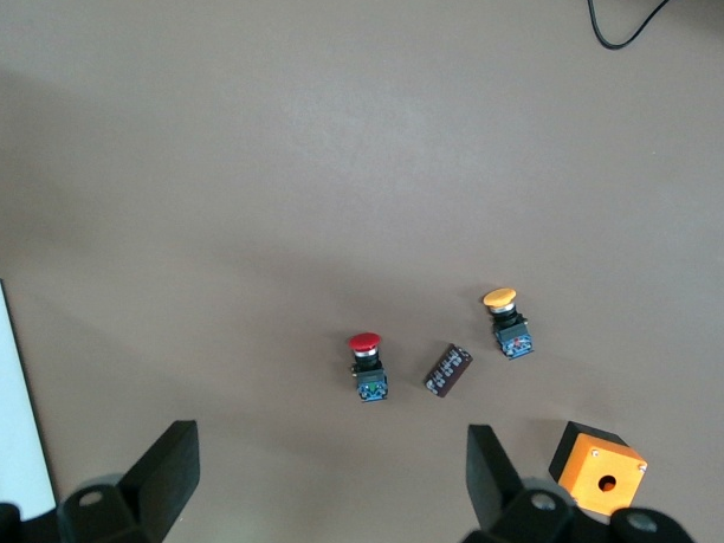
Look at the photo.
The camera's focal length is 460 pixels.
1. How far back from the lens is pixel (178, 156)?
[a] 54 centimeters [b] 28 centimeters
[a] 54 centimeters
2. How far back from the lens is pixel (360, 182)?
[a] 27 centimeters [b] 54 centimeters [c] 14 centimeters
[b] 54 centimeters
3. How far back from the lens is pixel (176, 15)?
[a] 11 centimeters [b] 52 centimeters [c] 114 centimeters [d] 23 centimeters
[b] 52 centimeters
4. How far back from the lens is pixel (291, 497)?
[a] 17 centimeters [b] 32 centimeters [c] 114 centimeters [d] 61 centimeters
[d] 61 centimeters
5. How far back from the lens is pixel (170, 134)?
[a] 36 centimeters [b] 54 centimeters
[b] 54 centimeters
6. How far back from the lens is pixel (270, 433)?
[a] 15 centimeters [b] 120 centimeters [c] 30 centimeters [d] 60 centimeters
[d] 60 centimeters
